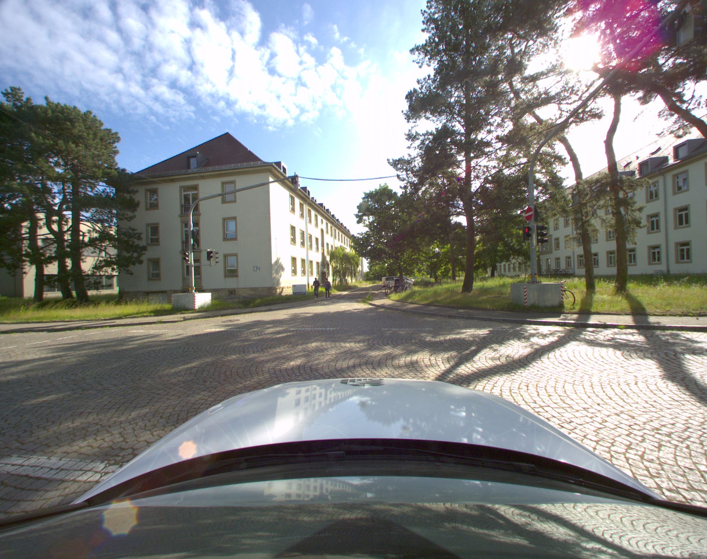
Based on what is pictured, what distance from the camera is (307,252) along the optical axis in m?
34.0

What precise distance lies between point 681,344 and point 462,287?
13749 mm

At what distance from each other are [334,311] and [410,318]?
167 inches

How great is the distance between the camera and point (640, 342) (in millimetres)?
5578

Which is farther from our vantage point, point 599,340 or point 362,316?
point 362,316

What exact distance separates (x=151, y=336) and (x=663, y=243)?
44721 mm

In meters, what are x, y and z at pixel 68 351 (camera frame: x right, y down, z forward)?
(-6.96, 1.76, 6.36)

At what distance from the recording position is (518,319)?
9.02m

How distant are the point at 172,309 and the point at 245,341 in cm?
1075

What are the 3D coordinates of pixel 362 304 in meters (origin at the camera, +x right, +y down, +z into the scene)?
(0.25, 1.66, 16.96)

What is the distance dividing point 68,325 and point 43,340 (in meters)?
4.65

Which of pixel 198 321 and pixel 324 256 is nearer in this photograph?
pixel 198 321

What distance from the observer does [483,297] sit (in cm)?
1497

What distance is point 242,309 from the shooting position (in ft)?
51.3

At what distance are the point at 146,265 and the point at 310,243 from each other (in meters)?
17.8

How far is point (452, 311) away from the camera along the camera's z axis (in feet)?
37.0

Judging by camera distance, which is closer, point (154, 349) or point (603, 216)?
point (154, 349)

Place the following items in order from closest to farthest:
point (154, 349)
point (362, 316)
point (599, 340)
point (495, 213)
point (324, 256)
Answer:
point (599, 340) → point (154, 349) → point (362, 316) → point (495, 213) → point (324, 256)

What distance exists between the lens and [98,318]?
12875mm

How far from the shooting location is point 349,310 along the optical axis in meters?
13.3

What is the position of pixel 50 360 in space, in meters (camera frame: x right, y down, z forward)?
(-6.49, 1.72, 5.58)

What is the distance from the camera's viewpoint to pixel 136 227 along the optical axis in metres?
26.5

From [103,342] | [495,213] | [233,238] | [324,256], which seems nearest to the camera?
[103,342]
